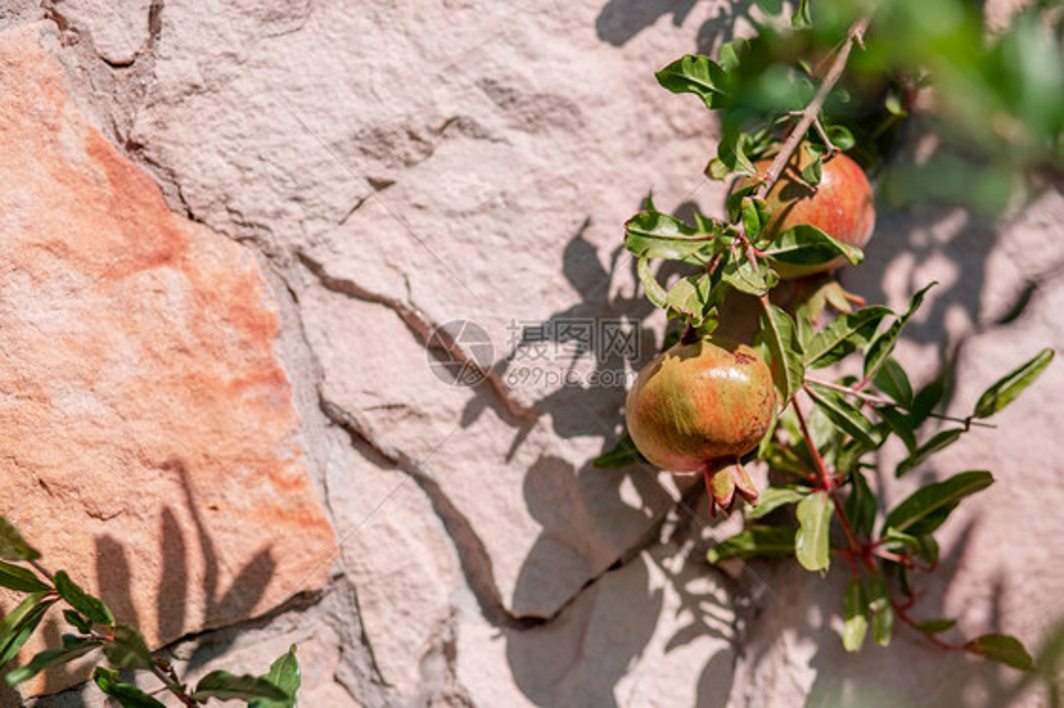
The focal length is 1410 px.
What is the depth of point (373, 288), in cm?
79.2
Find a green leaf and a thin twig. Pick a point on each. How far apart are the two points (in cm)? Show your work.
Green leaf: at (936, 502), depth ≈ 77.9 cm
Thin twig: at (894, 404), depth ≈ 78.1 cm
Difference in the image plane ≈ 5.9 cm
Depth difference = 78.1 - 77.9 = 0.2 cm
Total distance = √(difference in the image plane² + depth difference²) = √(5.9² + 0.2²) = 5.9 cm
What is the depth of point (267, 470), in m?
0.77
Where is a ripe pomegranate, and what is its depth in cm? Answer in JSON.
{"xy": [703, 413], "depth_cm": 70.2}
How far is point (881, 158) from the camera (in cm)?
86.1
